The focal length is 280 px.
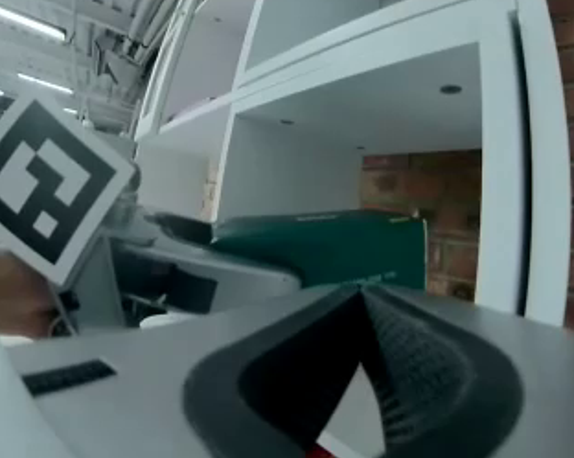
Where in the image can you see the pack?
(313, 247)

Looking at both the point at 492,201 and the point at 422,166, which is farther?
the point at 422,166

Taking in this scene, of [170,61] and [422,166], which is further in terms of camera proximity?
[170,61]

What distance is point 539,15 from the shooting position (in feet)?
0.218

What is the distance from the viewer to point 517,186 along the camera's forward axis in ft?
0.278

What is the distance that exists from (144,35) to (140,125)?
249.1 cm

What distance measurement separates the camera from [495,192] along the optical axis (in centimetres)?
9.2

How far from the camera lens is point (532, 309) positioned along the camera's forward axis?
0.282ft

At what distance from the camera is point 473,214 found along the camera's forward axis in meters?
0.357

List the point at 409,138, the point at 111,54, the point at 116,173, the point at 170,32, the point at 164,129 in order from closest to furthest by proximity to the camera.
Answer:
the point at 116,173
the point at 409,138
the point at 164,129
the point at 170,32
the point at 111,54

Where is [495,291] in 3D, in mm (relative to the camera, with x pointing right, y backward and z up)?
(80, -95, -30)

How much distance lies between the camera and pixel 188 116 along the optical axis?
440mm

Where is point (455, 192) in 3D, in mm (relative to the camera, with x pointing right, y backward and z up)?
(258, -378, 46)

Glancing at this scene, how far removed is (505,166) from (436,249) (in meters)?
0.359

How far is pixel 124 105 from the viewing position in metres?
3.440

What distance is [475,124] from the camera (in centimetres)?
19.6

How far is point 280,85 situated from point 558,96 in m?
0.207

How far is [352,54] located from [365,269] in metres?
0.151
